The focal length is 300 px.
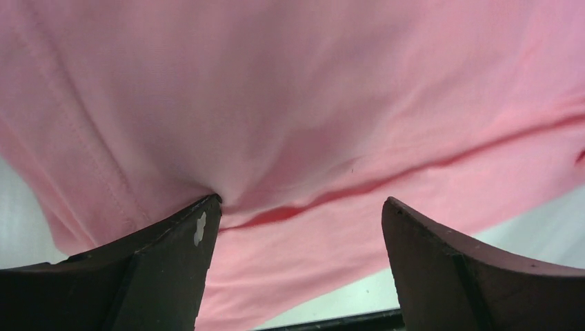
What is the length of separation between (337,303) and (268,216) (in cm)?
13.7

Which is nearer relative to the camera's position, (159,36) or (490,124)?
(159,36)

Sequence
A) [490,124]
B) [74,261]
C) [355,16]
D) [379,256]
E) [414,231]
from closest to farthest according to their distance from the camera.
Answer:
1. [74,261]
2. [414,231]
3. [355,16]
4. [490,124]
5. [379,256]

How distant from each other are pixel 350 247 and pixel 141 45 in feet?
0.570

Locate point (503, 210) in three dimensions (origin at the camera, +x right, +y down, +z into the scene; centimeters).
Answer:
(18.7, 4.1, 26.7)

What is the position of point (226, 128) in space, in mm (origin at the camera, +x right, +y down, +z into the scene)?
(-32, -17, 134)

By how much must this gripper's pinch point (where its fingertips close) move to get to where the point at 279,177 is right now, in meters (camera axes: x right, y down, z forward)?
(-0.009, -0.013, 0.007)

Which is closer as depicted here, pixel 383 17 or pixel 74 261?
pixel 74 261

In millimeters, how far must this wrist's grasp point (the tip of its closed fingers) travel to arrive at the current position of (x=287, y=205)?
23

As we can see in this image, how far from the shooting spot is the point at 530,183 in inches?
10.14

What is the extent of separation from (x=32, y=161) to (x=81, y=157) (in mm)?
15

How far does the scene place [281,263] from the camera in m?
0.195

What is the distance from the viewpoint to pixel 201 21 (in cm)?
10.8

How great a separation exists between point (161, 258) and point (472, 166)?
210 mm

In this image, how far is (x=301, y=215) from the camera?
7.07 inches

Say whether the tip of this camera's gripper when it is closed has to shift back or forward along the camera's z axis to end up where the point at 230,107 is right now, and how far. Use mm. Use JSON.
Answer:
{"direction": "back", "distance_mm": 19}

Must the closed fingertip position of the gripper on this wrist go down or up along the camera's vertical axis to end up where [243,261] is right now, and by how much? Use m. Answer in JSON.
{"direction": "down", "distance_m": 0.040}

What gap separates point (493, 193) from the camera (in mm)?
245

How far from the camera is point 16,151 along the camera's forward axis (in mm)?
107

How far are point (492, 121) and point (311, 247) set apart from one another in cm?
14.6

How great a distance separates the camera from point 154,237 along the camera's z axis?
9.2 centimetres

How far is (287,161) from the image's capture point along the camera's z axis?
0.153m

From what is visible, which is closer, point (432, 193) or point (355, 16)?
point (355, 16)

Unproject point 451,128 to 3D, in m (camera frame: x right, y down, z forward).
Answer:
(0.096, -0.023, 0.184)

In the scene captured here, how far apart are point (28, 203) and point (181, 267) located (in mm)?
72

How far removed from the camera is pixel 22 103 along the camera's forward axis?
101 mm

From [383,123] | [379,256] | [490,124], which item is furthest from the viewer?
[379,256]
